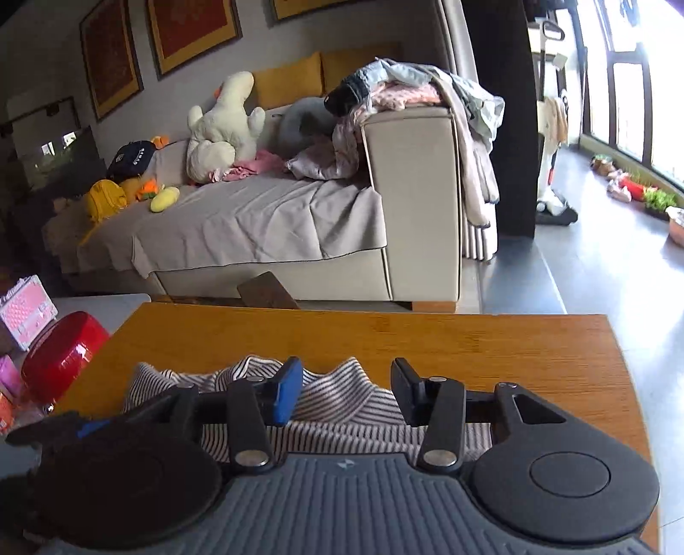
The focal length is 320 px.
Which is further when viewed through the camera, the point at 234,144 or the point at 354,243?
the point at 234,144

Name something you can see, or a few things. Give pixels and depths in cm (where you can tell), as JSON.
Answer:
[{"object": "beige sofa", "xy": [265, 222], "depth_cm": 96.4}, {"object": "red case", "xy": [64, 354]}, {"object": "table", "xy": [428, 337], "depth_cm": 26.4}]

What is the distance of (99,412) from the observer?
0.246 meters

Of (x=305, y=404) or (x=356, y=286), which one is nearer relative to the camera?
(x=305, y=404)

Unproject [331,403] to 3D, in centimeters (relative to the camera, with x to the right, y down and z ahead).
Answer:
(-0.9, 7.4, 20.1)

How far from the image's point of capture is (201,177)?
57.37 inches

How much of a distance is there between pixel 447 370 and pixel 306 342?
0.421ft

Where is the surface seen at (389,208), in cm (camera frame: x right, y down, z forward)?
(11.9, -22.2, 84.7)

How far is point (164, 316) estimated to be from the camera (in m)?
0.375

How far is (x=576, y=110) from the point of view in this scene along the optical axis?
253.0cm

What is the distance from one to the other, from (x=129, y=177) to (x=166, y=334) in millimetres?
1900

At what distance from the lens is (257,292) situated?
927mm

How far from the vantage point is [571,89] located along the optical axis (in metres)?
2.409

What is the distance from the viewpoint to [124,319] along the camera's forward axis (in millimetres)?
617

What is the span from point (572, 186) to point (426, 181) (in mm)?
1866

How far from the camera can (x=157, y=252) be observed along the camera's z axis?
1205 mm

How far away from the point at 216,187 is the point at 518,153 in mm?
1272

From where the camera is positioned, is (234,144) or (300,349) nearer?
(300,349)
